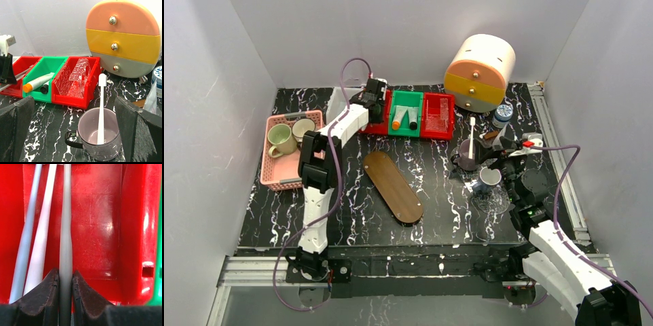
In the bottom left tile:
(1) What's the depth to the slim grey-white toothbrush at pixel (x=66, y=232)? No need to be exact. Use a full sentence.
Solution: The slim grey-white toothbrush at pixel (x=66, y=232) has a depth from the camera of 0.13 m.
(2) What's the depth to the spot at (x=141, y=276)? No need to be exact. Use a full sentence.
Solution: The spot at (x=141, y=276) has a depth from the camera of 0.11 m.
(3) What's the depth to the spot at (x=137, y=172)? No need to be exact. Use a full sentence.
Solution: The spot at (x=137, y=172) has a depth from the camera of 0.12 m.
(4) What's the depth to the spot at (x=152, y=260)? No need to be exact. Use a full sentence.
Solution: The spot at (x=152, y=260) has a depth from the camera of 0.11 m.
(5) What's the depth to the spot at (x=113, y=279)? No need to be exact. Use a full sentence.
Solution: The spot at (x=113, y=279) has a depth from the camera of 0.19 m.
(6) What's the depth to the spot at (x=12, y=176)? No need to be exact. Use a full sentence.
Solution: The spot at (x=12, y=176) has a depth from the camera of 0.16 m.
